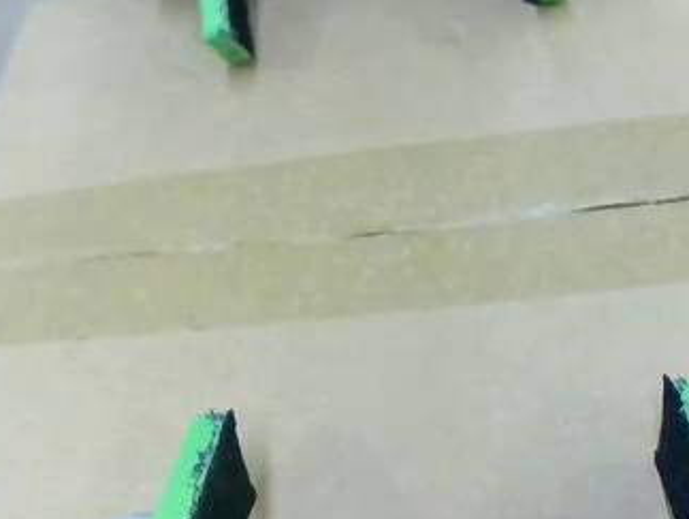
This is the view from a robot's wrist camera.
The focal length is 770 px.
**Report the depth value at the spot at pixel (x=547, y=274). Report lengths in centimetres.**
16.8

**How far does the spot at pixel (x=545, y=84) lie from the point of view of this shot? Report lengths in centimetres.**
19.4

**Estimate the camera's range to the spot at pixel (x=474, y=332). Report lengths in centimetres.**
16.6

**Along the viewing direction, how far away is the spot at pixel (x=425, y=39)? Report lengths in centimetres.**
21.1

**Which is closer to where the photo was taken from, the spot at pixel (x=169, y=458) or the spot at pixel (x=391, y=84)?**
spot at pixel (x=169, y=458)

**How much distance separates the camera from the spot at pixel (x=521, y=199)? Report lengths in centimetres.**
17.9

